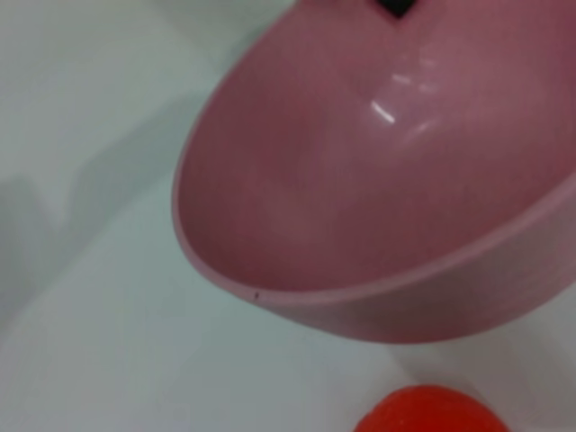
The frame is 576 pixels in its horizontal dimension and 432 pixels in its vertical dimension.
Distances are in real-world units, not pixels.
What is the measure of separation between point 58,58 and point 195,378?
359 mm

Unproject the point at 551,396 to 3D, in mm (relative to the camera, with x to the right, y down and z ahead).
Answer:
(114, 80, 245)

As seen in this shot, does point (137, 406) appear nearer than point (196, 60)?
Yes

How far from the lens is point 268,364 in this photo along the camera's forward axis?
0.934 feet

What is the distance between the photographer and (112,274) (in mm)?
346

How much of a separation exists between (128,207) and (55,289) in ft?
0.230

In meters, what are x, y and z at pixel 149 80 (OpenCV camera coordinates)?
(-0.120, -0.114, 0.456)

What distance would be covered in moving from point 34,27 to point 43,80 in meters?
0.099

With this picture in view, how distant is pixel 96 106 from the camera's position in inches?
17.80

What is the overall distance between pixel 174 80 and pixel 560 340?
1.110 feet

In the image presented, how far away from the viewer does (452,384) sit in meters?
0.257

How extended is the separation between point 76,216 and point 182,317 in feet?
0.413

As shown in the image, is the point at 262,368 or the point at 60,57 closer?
the point at 262,368

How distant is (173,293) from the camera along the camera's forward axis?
0.326 m

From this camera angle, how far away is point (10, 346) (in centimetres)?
33.3

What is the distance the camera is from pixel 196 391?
28.6cm

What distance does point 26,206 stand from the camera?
0.402m

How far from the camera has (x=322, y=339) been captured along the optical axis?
11.19 inches

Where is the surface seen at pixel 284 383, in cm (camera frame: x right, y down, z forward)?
(-0.5, 8.4, 27.7)

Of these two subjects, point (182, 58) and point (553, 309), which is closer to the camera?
point (553, 309)

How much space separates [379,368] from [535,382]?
2.76 inches
